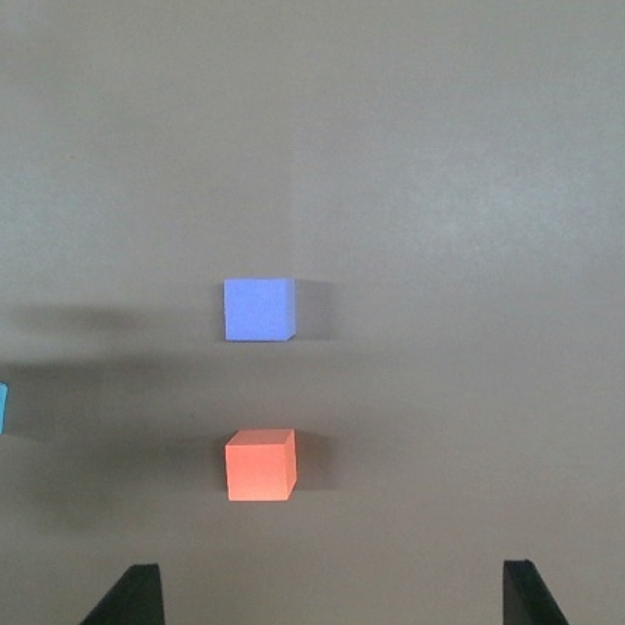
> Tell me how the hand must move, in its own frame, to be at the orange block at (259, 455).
Left by 99 millimetres, down by 85 millimetres, forward by 419 millimetres.
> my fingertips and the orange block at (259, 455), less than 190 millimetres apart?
Nope.
